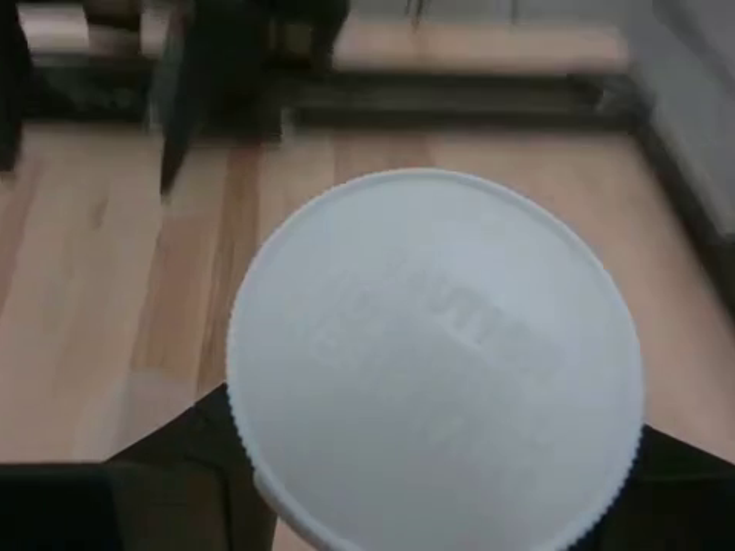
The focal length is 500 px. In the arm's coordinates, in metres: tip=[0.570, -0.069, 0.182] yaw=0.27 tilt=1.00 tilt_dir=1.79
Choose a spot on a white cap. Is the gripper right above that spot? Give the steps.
White cap: at (434, 360)
Where the gripper would land: (382, 361)
Gap right in the picture ≈ -0.002 m
Gap up in the picture ≈ -0.022 m
Picture right, in the arm's axes = (cos(yaw), sin(yaw)) = (cos(0.27), sin(0.27)) = (0.964, 0.267)
Picture up, in the arm's axes = (-sin(yaw), cos(yaw)) = (-0.267, 0.964)
Move = gap right * picture right + gap up * picture up = -0.002 * (0.964, 0.267) + (-0.022) * (-0.267, 0.964) = (0.004, -0.022) m
Target = tip + move = (0.570, -0.069) + (0.004, -0.022) = (0.574, -0.091) m
Distance to move = sqrt(0.004^2 + (-0.022)^2) = 0.022 m
Lined up (within 0.02 m)? 0.022 >= 0.02, so no
